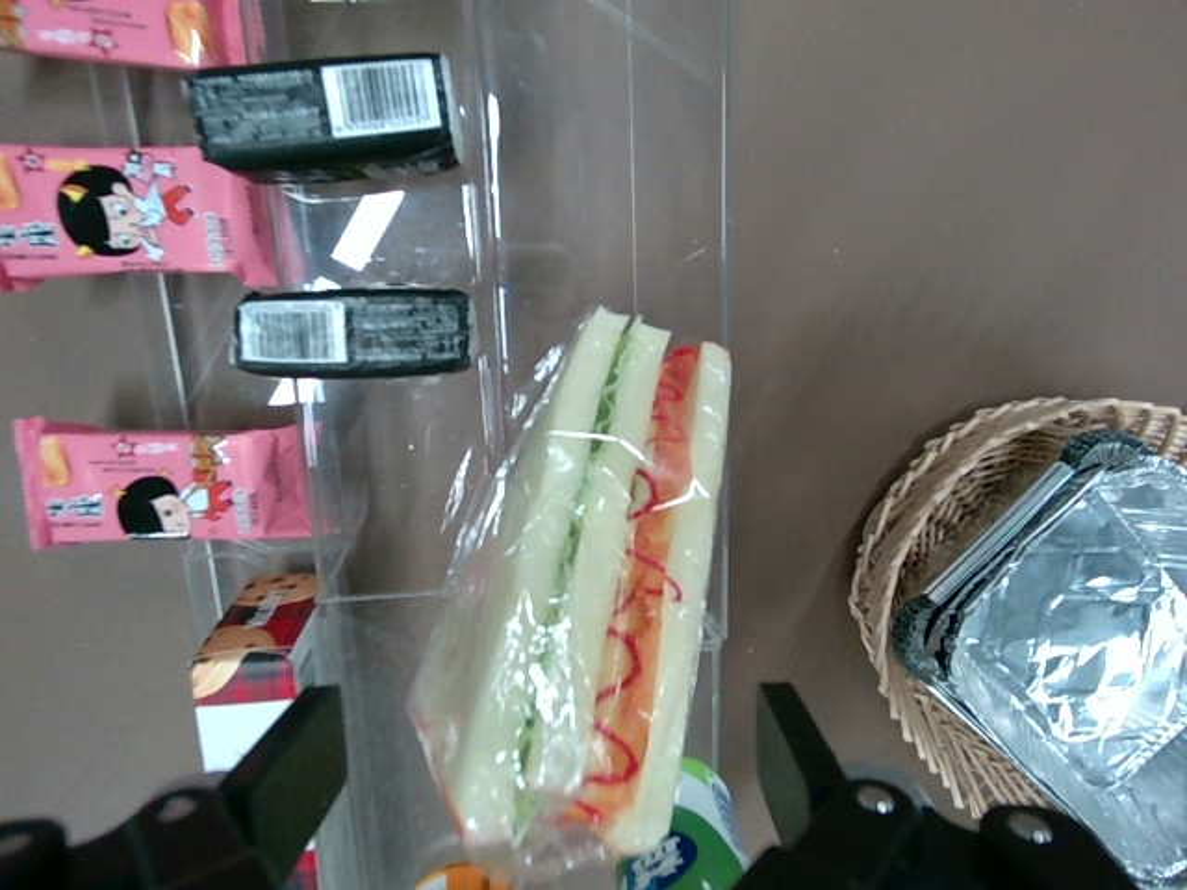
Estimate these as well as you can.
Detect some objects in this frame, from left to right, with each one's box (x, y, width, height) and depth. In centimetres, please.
pink snack packet: [0, 145, 276, 146], 27.6 cm
pink snack packet: [13, 417, 299, 132], 30.2 cm
clear plastic organizer: [95, 0, 634, 888], 35.8 cm
red and white box: [191, 573, 128, 317], 28.5 cm
wrapped sandwich: [410, 310, 321, 545], 15.6 cm
green and white container: [618, 758, 131, 132], 22.4 cm
wicker basket: [849, 399, 338, 419], 35.3 cm
silver foil packet: [896, 434, 291, 452], 39.7 cm

